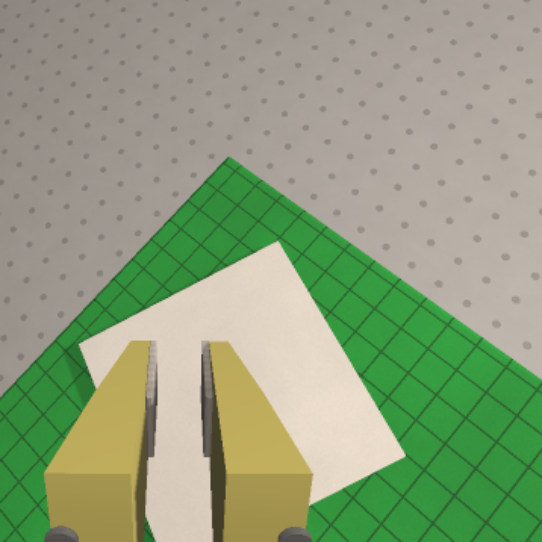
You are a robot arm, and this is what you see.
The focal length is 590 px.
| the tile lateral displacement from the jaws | 3.8 cm right. |
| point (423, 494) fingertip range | 11.8 cm. |
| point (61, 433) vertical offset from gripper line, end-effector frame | 8.1 cm down. |
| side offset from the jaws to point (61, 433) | 4.8 cm left. |
